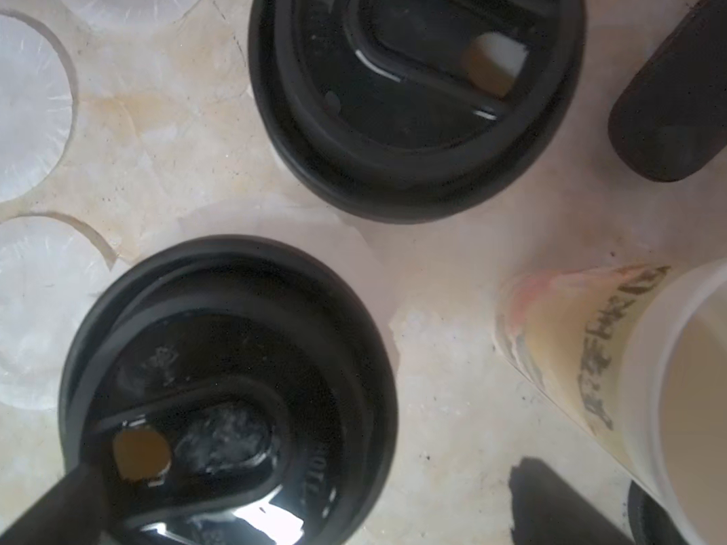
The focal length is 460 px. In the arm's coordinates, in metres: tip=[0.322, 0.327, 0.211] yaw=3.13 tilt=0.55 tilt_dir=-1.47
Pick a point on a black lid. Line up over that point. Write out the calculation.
Black lid: at (230, 409)
Going straight down, the gripper lands at: (308, 476)
Error right in the picture ≈ -0.019 m
Error up in the picture ≈ 0.015 m
Picture right, in the arm's axes = (cos(yaw), sin(yaw)) = (cos(3.13), sin(3.13)) = (-1.000, 0.012)
Picture up, in the arm's axes = (-sin(yaw), cos(yaw)) = (-0.012, -1.000)
Move = error right × picture right + error up × picture up = -0.019 × (-1.000, 0.012) + 0.015 × (-0.012, -1.000) = (0.019, -0.015) m
Goal = tip + move = (0.322, 0.327) + (0.019, -0.015) = (0.341, 0.312) m
Length of the move = √(0.019² + (-0.015)²) = 0.024 m
Lined up already (within 0.02 m)? 0.024 ≥ 0.02, so no
